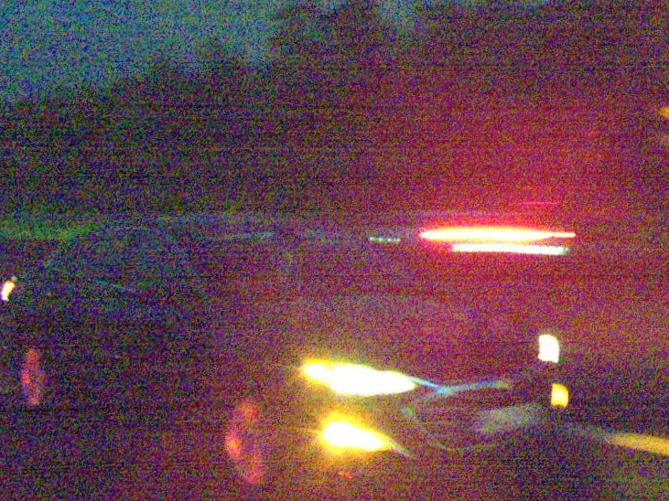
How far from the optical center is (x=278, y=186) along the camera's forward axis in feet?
170

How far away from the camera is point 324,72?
5301 cm

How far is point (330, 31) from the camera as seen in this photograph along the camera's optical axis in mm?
61894

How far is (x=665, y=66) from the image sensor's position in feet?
100.0

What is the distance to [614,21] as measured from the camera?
40.5 m

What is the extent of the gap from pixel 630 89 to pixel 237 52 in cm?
4172

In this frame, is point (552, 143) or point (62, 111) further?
point (62, 111)

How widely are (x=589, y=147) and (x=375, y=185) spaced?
43.4 ft

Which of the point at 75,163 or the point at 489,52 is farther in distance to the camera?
the point at 75,163

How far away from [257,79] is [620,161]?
33.5m

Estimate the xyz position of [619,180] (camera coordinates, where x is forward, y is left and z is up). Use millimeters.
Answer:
(34182, -11019, 2635)

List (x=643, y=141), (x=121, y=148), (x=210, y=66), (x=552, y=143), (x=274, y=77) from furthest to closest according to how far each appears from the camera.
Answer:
(x=210, y=66) > (x=121, y=148) > (x=274, y=77) > (x=552, y=143) > (x=643, y=141)

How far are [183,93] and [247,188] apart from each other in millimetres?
13231

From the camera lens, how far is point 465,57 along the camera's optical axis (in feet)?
142

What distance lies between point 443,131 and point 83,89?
43.9 meters

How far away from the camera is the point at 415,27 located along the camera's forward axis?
51848mm

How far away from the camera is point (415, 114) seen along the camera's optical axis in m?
42.4

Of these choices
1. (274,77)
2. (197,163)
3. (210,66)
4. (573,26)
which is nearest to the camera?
(573,26)

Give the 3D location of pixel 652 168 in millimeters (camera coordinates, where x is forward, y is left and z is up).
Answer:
(33971, -12345, 3065)

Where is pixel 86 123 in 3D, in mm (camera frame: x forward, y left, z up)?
(72604, 17992, 9320)

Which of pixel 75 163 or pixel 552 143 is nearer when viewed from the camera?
pixel 552 143

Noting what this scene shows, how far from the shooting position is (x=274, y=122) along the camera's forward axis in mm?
53938

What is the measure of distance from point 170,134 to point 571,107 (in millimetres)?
36135
